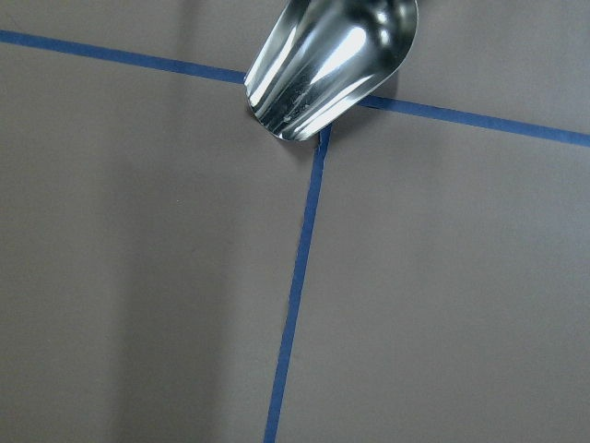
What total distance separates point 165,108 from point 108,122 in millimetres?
49

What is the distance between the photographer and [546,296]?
0.364m

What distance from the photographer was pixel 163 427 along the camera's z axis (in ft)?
1.205

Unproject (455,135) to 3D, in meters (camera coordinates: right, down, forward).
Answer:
(0.134, -0.071, 0.358)

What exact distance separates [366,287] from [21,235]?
0.296 m

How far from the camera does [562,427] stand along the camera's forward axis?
368mm

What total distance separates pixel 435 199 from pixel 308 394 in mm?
199

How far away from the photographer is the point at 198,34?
1.164ft

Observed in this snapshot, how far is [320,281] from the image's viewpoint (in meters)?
0.363

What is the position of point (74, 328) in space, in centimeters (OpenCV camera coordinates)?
(-19.0, 9.2, 36.4)

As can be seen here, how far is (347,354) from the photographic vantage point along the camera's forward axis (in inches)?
14.39

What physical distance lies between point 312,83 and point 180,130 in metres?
0.117

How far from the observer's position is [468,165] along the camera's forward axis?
14.15 inches

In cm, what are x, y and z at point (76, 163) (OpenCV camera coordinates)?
(-18.4, -4.7, 35.9)

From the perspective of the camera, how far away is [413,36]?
0.317m

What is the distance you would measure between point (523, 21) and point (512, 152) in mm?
109

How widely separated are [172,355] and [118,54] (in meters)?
0.258

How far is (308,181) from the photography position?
0.360 metres
